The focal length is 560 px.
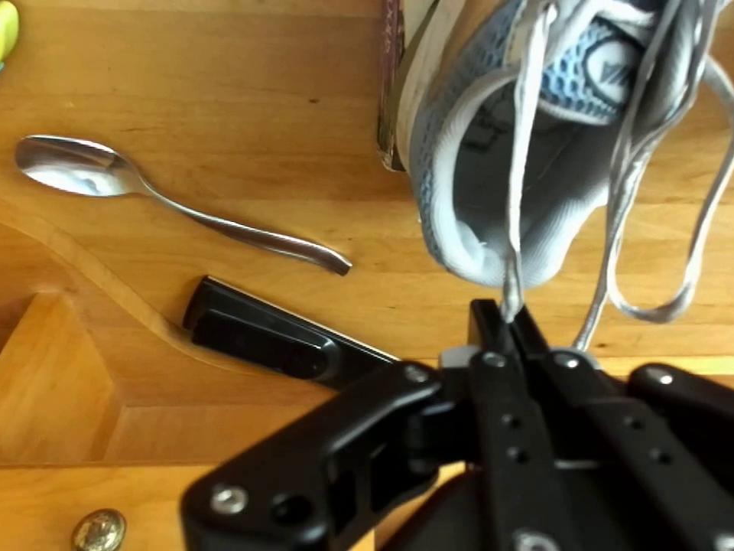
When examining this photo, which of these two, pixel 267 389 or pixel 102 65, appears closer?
pixel 102 65

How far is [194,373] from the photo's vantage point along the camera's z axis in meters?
0.461

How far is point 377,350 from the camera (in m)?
0.443

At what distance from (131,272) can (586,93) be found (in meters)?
0.343

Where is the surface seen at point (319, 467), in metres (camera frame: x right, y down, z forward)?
(-0.008, 0.031, 0.092)

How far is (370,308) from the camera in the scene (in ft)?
1.417

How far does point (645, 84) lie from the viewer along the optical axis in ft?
0.503

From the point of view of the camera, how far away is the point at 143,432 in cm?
47.7

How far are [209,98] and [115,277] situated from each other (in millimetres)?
164

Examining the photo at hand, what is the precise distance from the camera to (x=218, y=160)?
345mm

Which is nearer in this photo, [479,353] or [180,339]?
[479,353]

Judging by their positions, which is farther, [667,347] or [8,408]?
[667,347]

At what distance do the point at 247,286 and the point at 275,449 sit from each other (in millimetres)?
328

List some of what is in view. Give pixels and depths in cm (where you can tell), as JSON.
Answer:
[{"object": "spoon", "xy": [236, 230], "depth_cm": 37.5}, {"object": "grey-white shoelace", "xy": [521, 176]}]

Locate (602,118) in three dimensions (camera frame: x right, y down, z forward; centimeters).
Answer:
(6.9, -4.6, 16.2)

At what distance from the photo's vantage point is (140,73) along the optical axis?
308 mm

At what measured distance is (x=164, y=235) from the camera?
15.11 inches

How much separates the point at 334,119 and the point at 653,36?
0.203 metres
